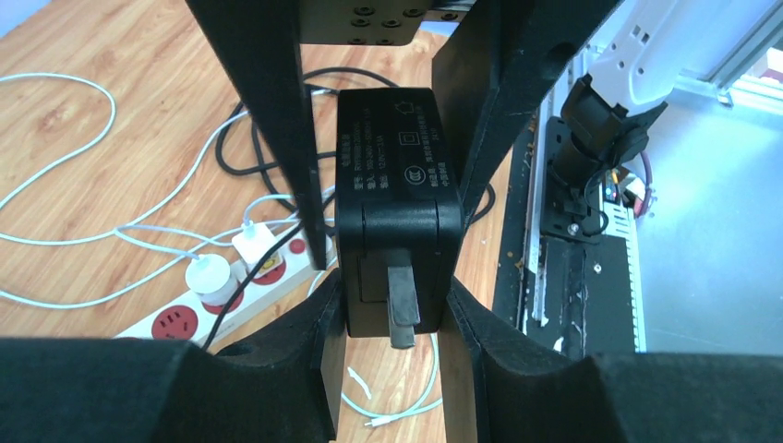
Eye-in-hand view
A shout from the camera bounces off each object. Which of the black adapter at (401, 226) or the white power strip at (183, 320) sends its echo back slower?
The white power strip
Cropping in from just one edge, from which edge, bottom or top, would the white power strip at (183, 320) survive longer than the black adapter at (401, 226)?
Top
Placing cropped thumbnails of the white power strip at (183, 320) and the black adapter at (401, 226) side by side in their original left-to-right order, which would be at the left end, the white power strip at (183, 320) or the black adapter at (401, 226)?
The white power strip
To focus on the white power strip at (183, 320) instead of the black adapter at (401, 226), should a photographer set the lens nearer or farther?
Farther
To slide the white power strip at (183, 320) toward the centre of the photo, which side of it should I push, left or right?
Left
